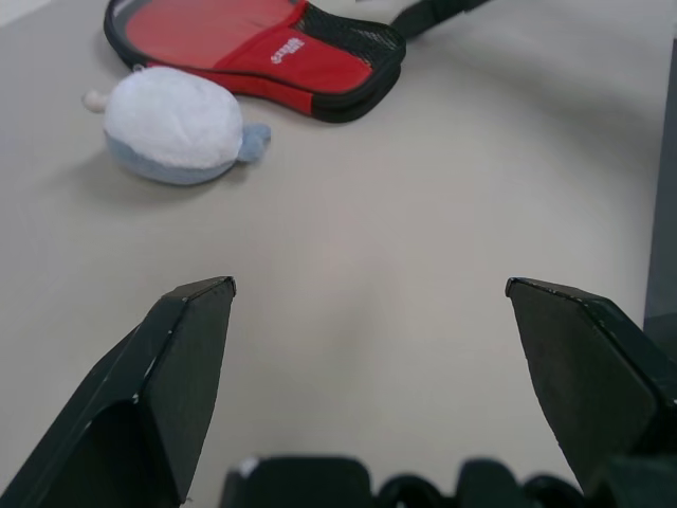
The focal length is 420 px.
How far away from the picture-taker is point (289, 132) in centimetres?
26.6

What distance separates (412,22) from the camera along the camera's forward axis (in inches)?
12.42

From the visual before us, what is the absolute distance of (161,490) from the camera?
0.07 meters

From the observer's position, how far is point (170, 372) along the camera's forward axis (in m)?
0.06

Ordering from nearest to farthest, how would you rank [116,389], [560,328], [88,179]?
[116,389], [560,328], [88,179]

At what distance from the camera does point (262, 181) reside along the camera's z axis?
0.797 feet

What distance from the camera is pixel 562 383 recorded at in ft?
0.26

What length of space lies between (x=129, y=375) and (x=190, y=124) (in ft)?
0.59

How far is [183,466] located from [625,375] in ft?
0.23

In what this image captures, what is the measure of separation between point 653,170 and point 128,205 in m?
0.32

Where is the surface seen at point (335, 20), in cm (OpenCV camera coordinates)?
(-0.2, -17.7, 31.3)

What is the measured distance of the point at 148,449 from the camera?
0.06 m

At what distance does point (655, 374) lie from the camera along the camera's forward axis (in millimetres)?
60

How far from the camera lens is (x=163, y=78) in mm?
216

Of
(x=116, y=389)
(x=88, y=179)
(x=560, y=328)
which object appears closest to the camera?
(x=116, y=389)

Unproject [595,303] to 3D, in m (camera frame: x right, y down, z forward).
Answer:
(0.046, 0.009, 0.075)

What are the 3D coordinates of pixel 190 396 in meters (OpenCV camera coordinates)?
(-0.025, 0.024, 0.071)

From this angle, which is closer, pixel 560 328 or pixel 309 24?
pixel 560 328

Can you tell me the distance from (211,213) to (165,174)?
0.03 metres

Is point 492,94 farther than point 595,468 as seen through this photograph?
Yes

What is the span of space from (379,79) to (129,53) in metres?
0.17

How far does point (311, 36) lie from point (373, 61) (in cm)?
5.4
